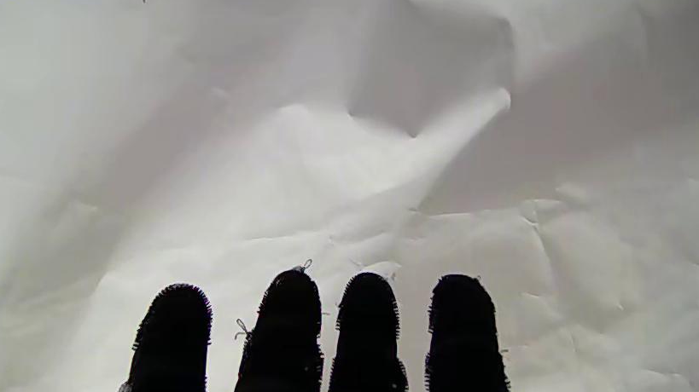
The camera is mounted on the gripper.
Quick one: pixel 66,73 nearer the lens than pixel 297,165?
Yes
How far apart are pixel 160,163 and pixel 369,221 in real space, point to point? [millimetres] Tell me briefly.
It comes to 335 mm.
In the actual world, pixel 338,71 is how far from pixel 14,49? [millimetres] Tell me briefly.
Approximately 399 mm.
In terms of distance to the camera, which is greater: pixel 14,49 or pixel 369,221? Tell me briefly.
pixel 369,221
